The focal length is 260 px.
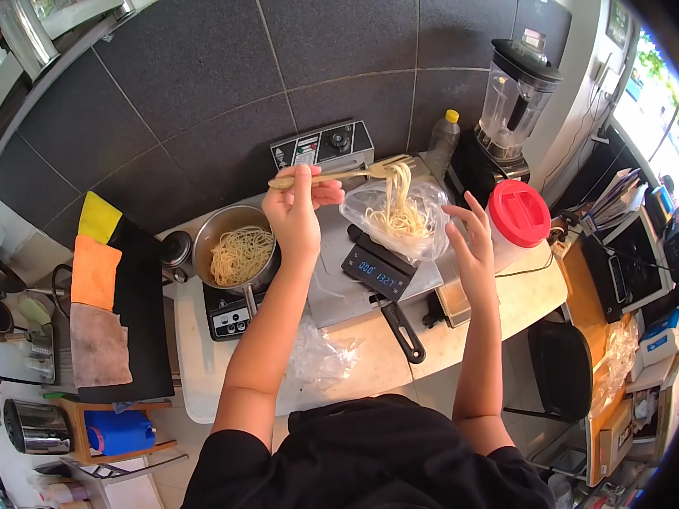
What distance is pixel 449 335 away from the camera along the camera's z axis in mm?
596

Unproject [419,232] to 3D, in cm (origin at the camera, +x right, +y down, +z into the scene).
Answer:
(15.4, -4.3, 48.9)

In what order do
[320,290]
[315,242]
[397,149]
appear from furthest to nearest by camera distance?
[397,149], [320,290], [315,242]

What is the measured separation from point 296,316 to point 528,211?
544mm

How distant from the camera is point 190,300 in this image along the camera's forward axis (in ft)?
2.17

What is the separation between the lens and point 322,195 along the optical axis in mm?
288

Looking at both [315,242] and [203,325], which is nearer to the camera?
[315,242]

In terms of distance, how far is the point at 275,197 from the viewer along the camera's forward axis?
264 mm

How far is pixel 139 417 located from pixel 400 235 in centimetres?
143.1

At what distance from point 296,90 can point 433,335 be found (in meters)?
0.64

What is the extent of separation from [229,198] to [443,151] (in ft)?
2.07

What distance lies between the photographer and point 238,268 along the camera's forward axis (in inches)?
24.25

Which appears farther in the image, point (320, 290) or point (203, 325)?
point (203, 325)

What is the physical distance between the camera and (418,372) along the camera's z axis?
0.56 meters

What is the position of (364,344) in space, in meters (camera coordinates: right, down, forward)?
(0.064, 0.216, 0.607)

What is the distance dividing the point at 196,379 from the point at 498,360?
68.4cm

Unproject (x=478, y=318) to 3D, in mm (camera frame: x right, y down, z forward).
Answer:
(172, 76, 282)

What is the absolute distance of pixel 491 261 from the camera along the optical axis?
276 millimetres

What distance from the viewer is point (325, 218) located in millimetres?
563

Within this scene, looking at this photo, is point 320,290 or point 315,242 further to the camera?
point 320,290

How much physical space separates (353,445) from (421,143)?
2.472 ft

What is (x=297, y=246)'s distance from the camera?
0.27 meters

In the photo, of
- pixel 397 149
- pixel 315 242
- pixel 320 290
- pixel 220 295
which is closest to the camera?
pixel 315 242
